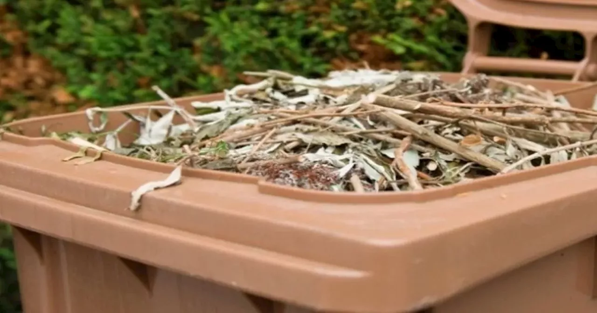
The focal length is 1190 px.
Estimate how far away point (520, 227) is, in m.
1.226
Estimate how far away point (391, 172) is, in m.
1.425
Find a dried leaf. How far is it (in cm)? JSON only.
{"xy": [323, 138], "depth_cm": 150.9}
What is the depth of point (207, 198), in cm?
128.0
